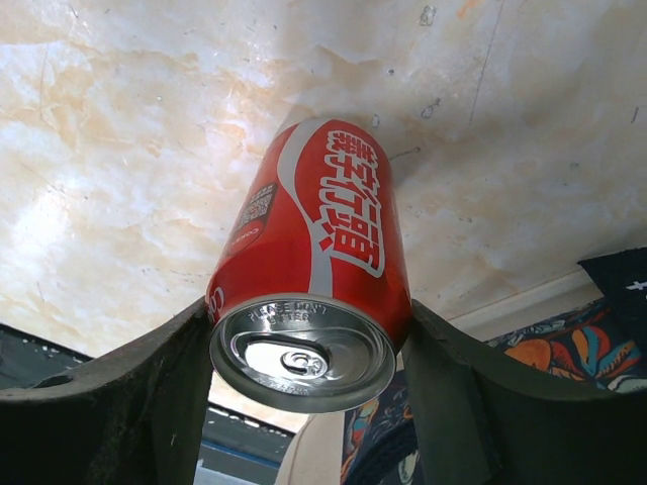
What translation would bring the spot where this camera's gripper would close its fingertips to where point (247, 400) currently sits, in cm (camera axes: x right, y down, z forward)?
(-6.5, 11.8, 20.4)

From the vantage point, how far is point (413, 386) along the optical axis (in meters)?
0.123

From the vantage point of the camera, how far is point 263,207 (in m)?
0.128

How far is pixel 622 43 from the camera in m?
0.159

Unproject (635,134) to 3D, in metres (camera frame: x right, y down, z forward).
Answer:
(0.145, -0.051, 0.181)

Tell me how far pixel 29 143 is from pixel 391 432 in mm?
250

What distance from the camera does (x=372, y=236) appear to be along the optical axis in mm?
123

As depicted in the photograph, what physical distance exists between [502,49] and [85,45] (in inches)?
7.07

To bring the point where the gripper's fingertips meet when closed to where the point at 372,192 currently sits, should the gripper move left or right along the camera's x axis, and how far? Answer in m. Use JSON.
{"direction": "right", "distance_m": 0.021}

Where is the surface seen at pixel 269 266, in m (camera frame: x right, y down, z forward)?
(-0.015, 0.006, 0.108)

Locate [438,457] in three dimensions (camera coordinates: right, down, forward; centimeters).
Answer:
(2.9, 5.3, 9.9)

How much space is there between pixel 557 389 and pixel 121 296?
0.279 meters

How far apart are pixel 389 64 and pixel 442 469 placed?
15.2 centimetres

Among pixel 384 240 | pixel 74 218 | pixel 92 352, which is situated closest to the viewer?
pixel 384 240

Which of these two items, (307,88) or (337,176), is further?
(307,88)

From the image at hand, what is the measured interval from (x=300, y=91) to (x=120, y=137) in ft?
0.315

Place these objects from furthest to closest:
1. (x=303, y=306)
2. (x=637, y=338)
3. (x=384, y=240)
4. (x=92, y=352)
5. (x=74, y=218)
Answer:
1. (x=92, y=352)
2. (x=74, y=218)
3. (x=637, y=338)
4. (x=384, y=240)
5. (x=303, y=306)

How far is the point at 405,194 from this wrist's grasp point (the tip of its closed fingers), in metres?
0.091

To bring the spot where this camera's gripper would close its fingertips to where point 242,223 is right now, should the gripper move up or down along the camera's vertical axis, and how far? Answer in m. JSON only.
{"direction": "up", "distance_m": 0.027}

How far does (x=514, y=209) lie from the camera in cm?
21.1

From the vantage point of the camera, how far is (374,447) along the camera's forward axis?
8.82 inches

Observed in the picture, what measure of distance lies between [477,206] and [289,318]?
0.473 ft

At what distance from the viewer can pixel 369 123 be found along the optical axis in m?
0.187

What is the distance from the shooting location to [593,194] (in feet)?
0.664

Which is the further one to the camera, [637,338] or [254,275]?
[637,338]

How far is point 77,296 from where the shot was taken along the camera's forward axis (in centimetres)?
28.0
